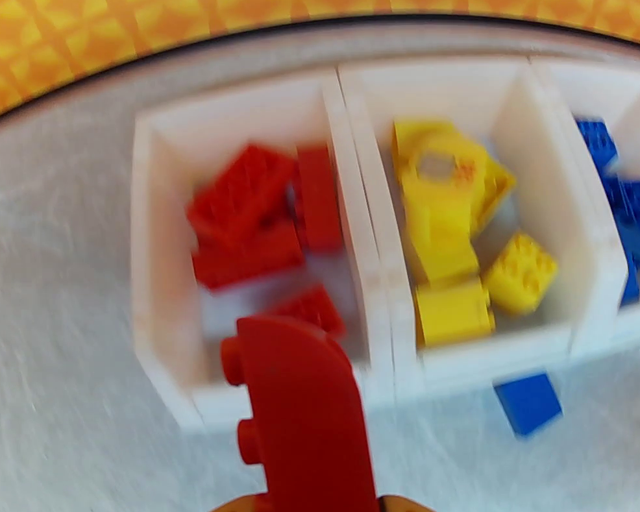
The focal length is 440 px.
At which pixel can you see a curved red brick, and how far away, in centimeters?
[298, 413], 6.9 centimeters

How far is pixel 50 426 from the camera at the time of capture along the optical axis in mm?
259

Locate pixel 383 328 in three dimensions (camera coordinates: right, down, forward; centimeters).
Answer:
(2.8, 3.2, 19.0)

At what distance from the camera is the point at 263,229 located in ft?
0.83

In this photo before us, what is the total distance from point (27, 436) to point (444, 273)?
12.79 inches

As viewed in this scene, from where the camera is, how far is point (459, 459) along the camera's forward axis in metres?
0.23

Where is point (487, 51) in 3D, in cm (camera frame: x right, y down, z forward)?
(14.6, -18.1, 32.6)

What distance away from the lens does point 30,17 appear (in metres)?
0.28

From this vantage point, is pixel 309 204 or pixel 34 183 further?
pixel 34 183

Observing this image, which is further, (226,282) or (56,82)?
(56,82)

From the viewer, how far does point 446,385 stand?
21.8cm

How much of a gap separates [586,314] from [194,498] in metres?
0.26

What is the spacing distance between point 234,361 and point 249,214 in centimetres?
17.4

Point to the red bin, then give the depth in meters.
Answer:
[153, 219], 0.218 meters

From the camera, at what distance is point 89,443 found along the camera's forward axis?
25.4 centimetres

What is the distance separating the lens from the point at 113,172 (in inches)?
12.50

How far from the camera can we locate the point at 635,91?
23.6 centimetres

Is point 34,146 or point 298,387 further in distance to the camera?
point 34,146

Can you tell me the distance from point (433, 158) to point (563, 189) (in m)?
0.07
